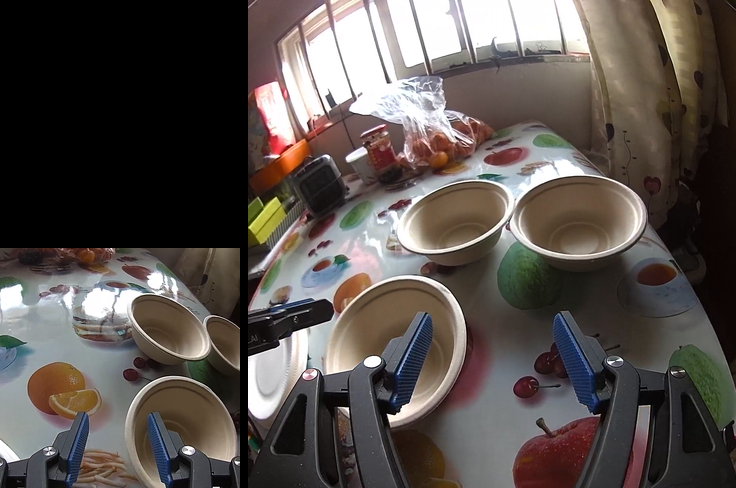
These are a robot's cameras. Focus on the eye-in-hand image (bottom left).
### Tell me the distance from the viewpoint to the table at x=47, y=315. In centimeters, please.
24.4cm

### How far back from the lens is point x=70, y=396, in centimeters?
18.7cm

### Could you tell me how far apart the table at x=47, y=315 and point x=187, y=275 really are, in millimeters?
673mm

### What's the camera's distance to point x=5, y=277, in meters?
0.272m

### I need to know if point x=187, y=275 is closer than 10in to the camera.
No

